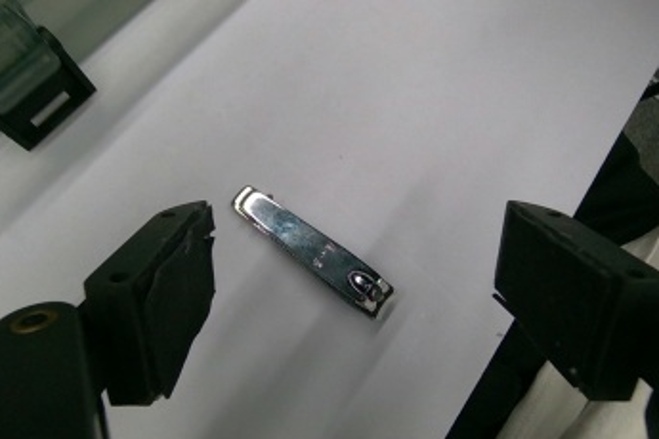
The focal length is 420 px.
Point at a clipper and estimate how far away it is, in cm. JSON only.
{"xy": [312, 250], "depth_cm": 12.6}
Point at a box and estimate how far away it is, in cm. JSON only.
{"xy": [16, 81], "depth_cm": 10.3}
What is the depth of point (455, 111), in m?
0.153
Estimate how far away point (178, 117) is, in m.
0.134
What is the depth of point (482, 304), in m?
0.140
